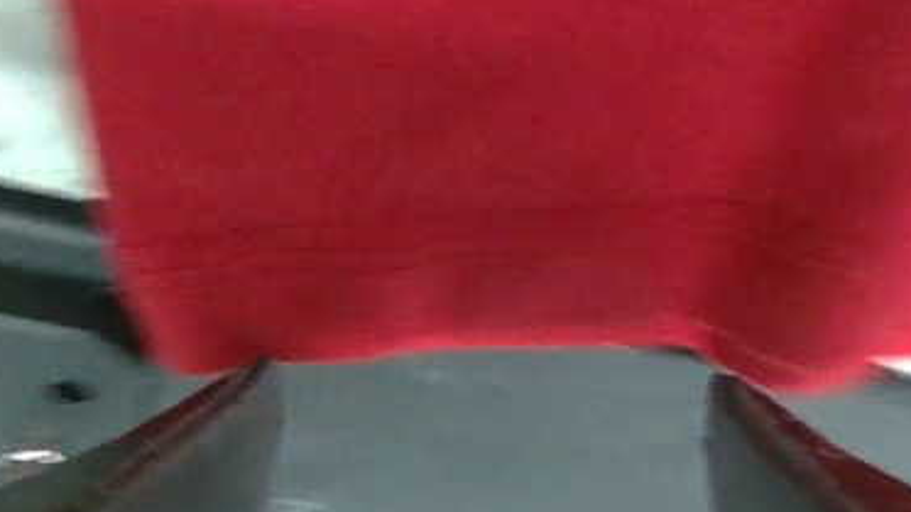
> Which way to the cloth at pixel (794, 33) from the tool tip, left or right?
right
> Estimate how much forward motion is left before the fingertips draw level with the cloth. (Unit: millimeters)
20
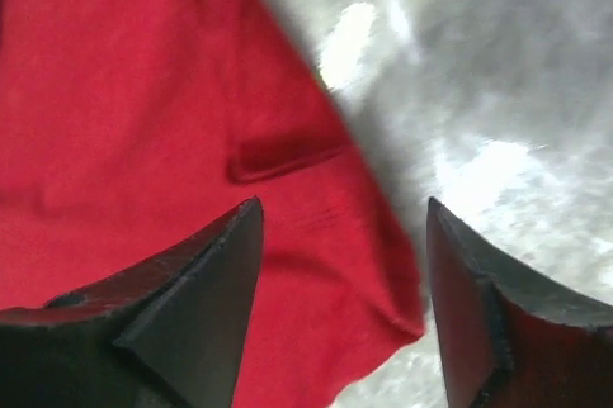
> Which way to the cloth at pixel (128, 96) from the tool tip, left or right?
left
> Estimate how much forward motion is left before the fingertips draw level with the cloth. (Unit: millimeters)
69
